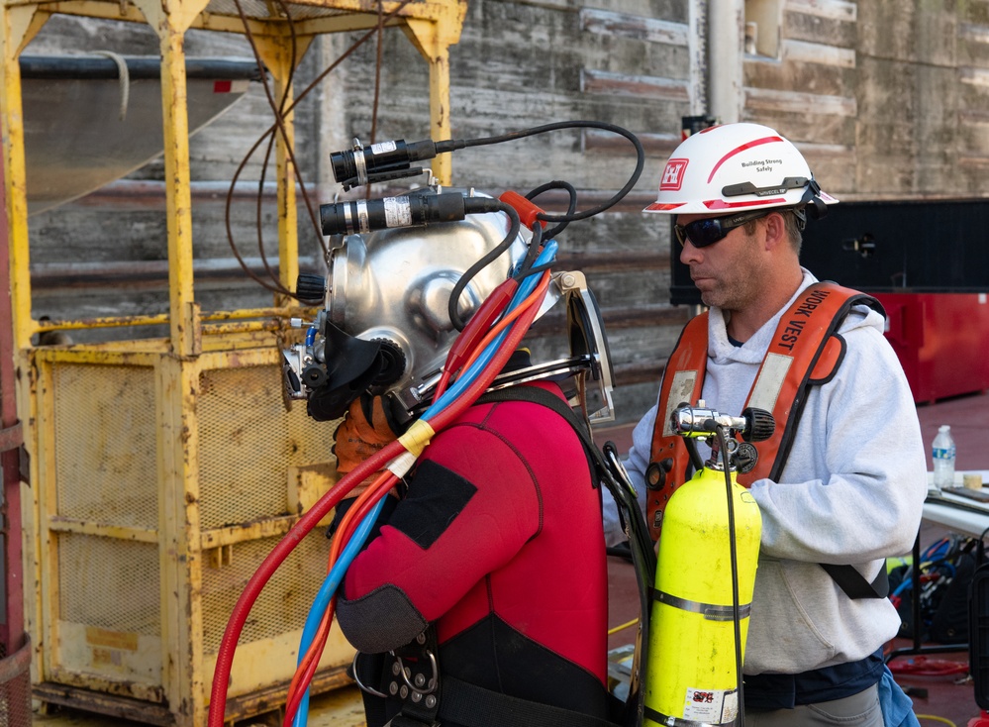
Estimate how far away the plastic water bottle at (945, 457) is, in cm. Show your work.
Edge pixels: (943, 424), (943, 488)
Physical size ≈ 27.8 cm
Size in pixels = 488 − 424 = 64 px
Focal length ≈ 1130 px
Distance from the camera = focal length × physical size ÷ size in pixels = 1130 × 27.8 ÷ 64 = 490.8 cm
